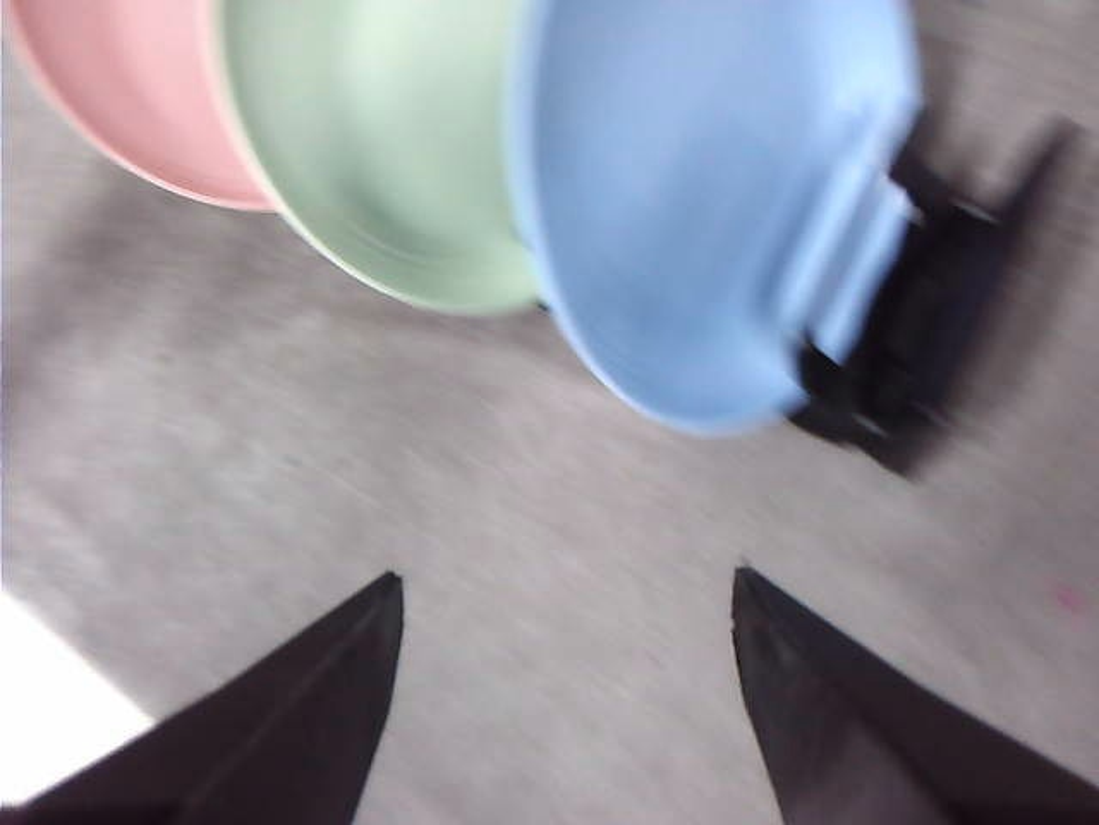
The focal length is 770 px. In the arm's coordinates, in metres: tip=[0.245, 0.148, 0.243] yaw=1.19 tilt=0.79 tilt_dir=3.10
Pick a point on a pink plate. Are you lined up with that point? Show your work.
Pink plate: pixel (129, 88)
Where the gripper would land if lowered straight down: (730, 666)
Error right in the picture ~ -0.256 m
Error up in the picture ~ 0.264 m
Picture right, in the arm's axes = (cos(yaw), sin(yaw)) = (cos(1.19), sin(1.19)) = (0.372, 0.928)
Picture up, in the arm's axes = (-sin(yaw), cos(yaw)) = (-0.928, 0.372)
Move = error right * picture right + error up * picture up = -0.256 * (0.372, 0.928) + 0.264 * (-0.928, 0.372) = (-0.340, -0.139) m
New position = tip + move = (0.245, 0.148) + (-0.340, -0.139) = (-0.095, 0.009) m
Length of the move = sqrt((-0.340)**2 + (-0.139)**2) = 0.367 m
Lined up (within 0.02 m)? 0.367 >= 0.02, so no
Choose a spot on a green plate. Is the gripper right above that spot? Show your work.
Green plate: pixel (370, 140)
Where the gripper would land if lowered straight down: (730, 666)
Error right in the picture ~ -0.125 m
Error up in the picture ~ 0.211 m
Picture right, in the arm's axes = (cos(yaw), sin(yaw)) = (cos(1.19), sin(1.19)) = (0.372, 0.928)
Picture up, in the arm's axes = (-sin(yaw), cos(yaw)) = (-0.928, 0.372)
Move = error right * picture right + error up * picture up = -0.125 * (0.372, 0.928) + 0.211 * (-0.928, 0.372) = (-0.242, -0.038) m
New position = tip + move = (0.245, 0.148) + (-0.242, -0.038) = (0.003, 0.110) m
Length of the move = sqrt((-0.242)**2 + (-0.038)**2) = 0.245 m
Lined up (within 0.02 m)? 0.245 >= 0.02, so no
